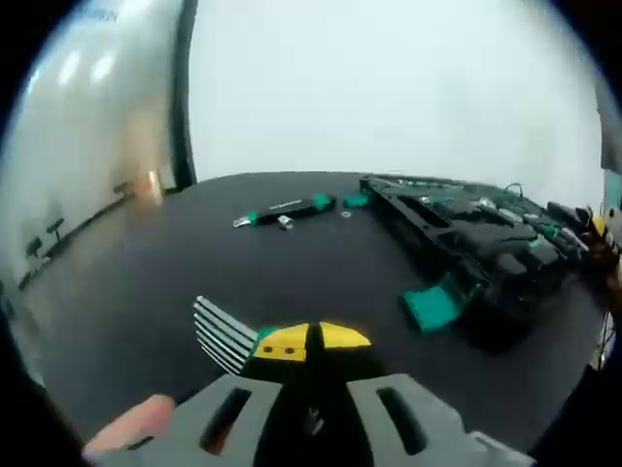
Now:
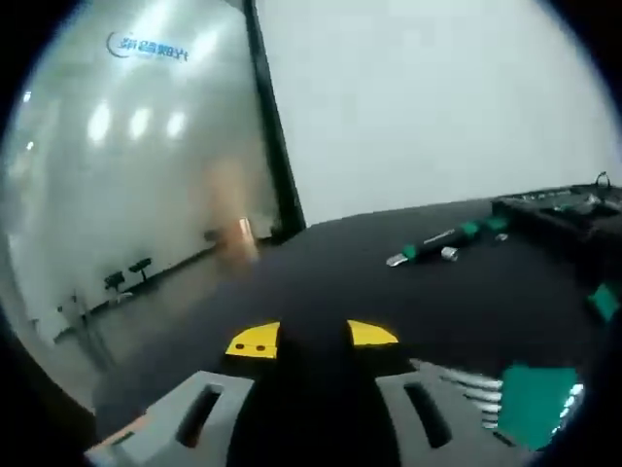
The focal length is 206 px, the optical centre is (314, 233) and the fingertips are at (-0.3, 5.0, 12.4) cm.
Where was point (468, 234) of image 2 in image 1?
[318, 207]
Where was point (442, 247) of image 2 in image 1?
[281, 214]
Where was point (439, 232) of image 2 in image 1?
[288, 200]
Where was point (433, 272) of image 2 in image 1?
[264, 236]
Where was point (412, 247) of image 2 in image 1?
[256, 211]
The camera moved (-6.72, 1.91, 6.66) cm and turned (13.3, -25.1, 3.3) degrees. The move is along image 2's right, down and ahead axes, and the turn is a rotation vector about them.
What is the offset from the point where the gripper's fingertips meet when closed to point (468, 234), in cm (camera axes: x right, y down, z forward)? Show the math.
Same point in image 1: (318, 207)
Lens distortion: too large to triangulate
Depth ≈ 21.0 cm
Right of the camera ≈ 19.8 cm
Down from the camera ≈ 0.3 cm
Offset = (right, down, depth) - fingertips = (19.8, 0.3, 21.0) - (-0.3, 5.0, 12.4) = (20.1, -4.7, 8.6) cm
Is that point where the fingertips would close? no
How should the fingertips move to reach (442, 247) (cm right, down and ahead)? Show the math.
Same point in image 1: (281, 214)
Lens distortion: too large to triangulate
Depth ≈ 21.6 cm
Right of the camera ≈ 15.6 cm
Down from the camera ≈ 1.8 cm
Offset = (right, down, depth) - fingertips = (15.6, 1.8, 21.6) - (-0.3, 5.0, 12.4) = (15.9, -3.2, 9.2) cm
Is that point where the fingertips would close? no
